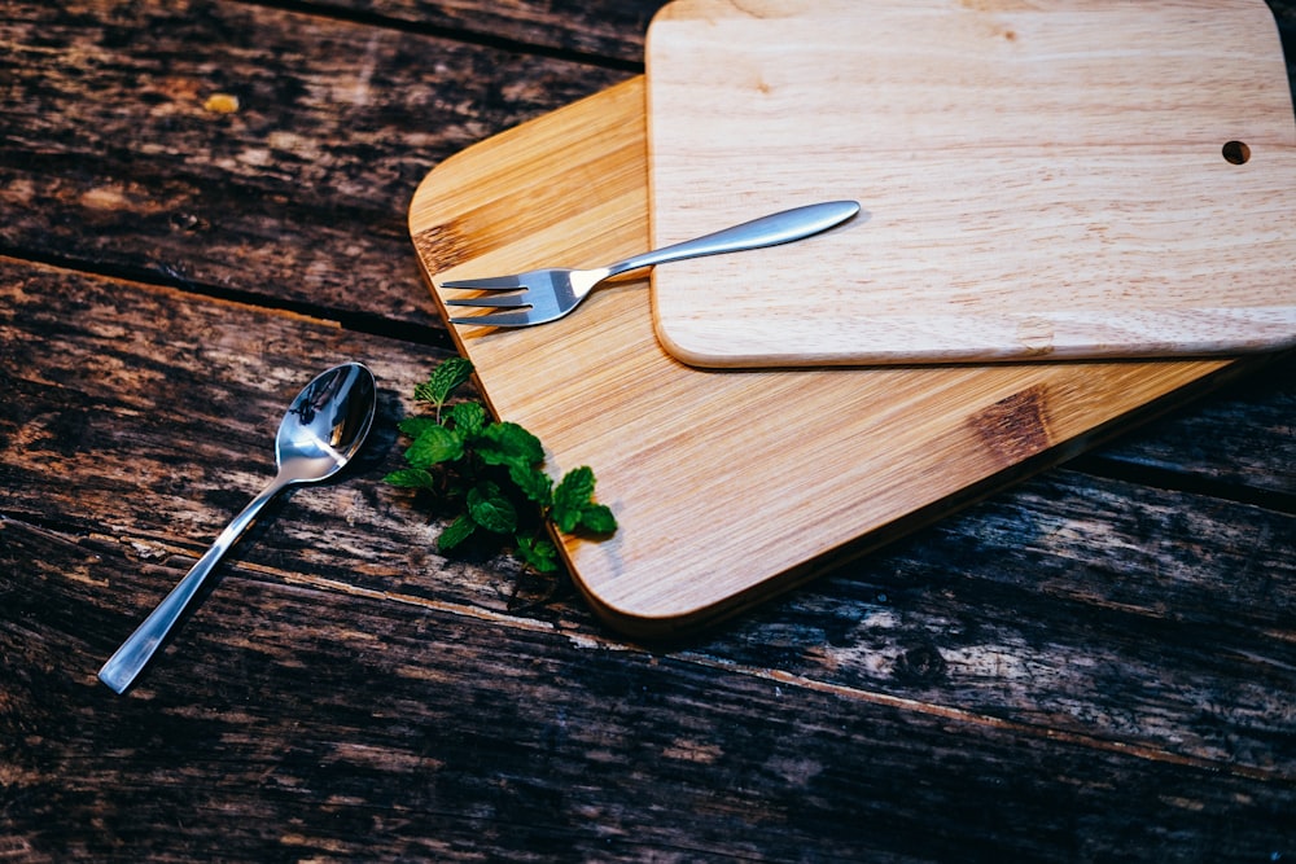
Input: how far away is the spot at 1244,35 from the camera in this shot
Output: approx. 452mm
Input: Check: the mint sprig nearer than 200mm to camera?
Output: nope
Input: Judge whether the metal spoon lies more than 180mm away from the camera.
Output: yep
